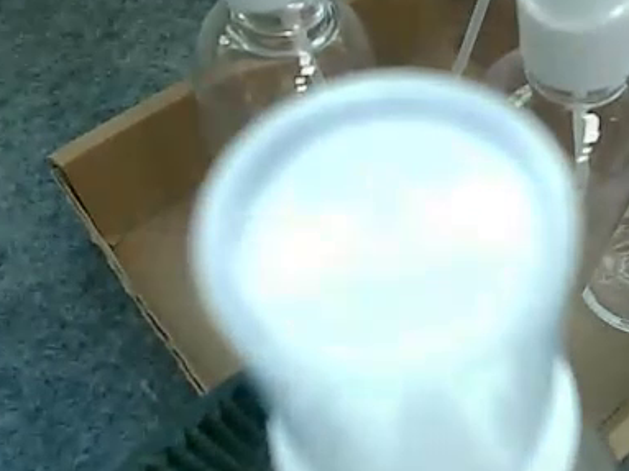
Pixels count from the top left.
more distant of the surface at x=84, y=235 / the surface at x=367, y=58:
surface at x=84, y=235
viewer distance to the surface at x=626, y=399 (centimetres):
20
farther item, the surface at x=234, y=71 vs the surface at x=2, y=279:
surface at x=2, y=279
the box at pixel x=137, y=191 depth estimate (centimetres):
23
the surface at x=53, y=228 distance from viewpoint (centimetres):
25
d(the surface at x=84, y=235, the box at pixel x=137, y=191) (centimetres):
3
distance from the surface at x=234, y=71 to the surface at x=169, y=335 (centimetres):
10
